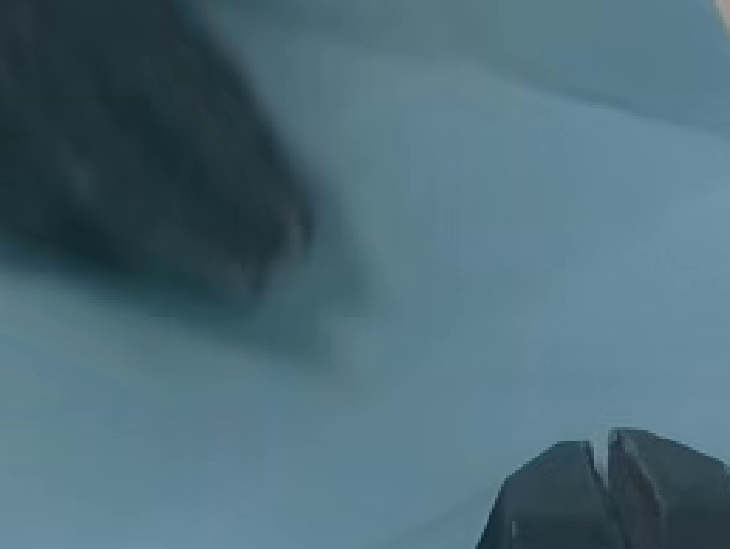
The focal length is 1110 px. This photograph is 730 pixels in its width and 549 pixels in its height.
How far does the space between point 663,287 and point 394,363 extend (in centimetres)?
2.8

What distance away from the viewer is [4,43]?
10.0 cm

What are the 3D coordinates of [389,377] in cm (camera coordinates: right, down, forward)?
(0.3, 1.0, 11.1)

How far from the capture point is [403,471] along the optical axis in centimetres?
10.4

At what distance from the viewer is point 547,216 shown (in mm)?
118

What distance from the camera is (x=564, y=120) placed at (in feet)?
0.41

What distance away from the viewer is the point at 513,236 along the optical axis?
0.12 metres

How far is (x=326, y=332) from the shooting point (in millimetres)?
116

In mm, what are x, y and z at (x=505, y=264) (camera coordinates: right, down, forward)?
(15, -1, 116)

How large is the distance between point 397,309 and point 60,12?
42 millimetres

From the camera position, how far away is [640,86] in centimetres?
12.3

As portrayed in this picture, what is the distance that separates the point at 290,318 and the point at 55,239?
0.03 m

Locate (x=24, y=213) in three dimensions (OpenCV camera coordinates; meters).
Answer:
(-0.031, -0.005, 0.106)

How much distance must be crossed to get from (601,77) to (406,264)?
3.1cm

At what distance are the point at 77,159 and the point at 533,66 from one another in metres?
0.05

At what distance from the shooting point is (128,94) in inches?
4.14

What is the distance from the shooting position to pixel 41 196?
0.342 feet
